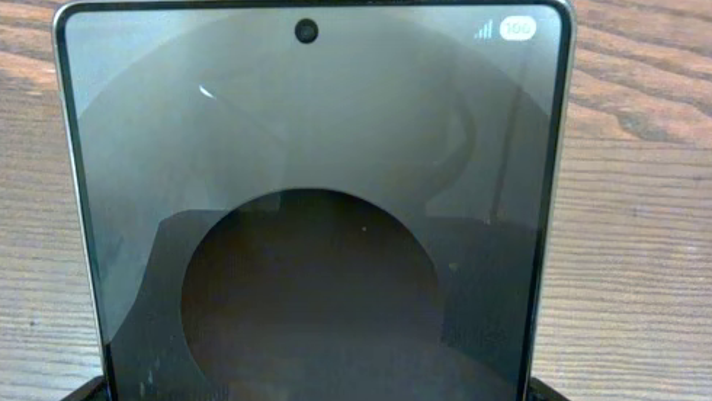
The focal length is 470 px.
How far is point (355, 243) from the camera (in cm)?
7.8
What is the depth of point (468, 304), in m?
0.081
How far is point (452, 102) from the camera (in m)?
0.072
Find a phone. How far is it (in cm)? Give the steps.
Position in the image: (313, 132)
Opposite edges: (86, 245), (544, 245)
Apparent span = 544 − 86 = 458 px
Real span ≈ 7.7 cm
Depth = focal length × real span / apparent span = 470 × 7.7 / 458 = 7.9 cm
